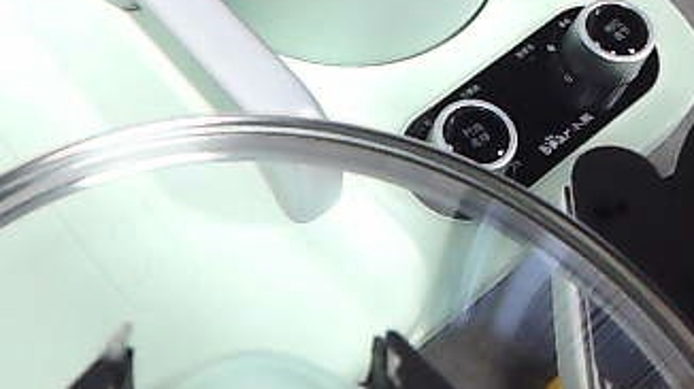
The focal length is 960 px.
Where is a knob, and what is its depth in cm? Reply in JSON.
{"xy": [609, 37], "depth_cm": 40.6}
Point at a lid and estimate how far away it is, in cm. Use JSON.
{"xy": [145, 239], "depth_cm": 33.0}
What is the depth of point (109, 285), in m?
0.322
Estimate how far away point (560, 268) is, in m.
0.170
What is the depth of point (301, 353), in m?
0.316
